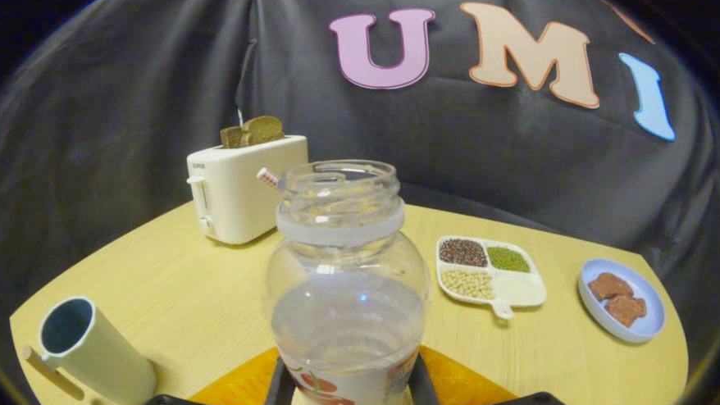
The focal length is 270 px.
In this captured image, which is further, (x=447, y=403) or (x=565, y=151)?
(x=565, y=151)

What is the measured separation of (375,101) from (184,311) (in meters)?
0.716

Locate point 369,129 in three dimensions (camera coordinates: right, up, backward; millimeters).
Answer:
(27, 247, -761)

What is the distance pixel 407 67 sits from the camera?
630 millimetres

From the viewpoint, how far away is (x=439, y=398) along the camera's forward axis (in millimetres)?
76

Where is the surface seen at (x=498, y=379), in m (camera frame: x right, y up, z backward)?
(0.129, -0.174, -0.166)

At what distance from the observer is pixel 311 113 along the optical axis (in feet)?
2.795

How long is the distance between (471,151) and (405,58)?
1.100 feet

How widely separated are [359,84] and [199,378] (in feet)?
2.698

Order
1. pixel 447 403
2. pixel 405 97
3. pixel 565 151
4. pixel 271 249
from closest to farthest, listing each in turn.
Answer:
pixel 447 403 → pixel 271 249 → pixel 565 151 → pixel 405 97

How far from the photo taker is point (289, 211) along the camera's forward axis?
0.260 feet

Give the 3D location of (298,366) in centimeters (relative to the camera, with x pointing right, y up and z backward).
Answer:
(-2.3, -6.7, -7.9)

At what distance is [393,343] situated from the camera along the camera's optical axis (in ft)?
0.253

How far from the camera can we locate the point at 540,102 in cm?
48.8

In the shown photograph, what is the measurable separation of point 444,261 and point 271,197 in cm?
31.2

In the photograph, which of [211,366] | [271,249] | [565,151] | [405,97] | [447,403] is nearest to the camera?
[447,403]

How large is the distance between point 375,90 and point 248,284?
65.4 centimetres

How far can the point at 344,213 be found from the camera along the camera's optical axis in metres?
0.076

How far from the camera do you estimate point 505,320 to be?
23.7cm

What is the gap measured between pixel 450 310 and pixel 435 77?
62.1 centimetres

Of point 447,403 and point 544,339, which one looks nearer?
point 447,403

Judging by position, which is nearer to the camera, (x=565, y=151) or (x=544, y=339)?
(x=544, y=339)

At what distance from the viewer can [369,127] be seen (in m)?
0.759
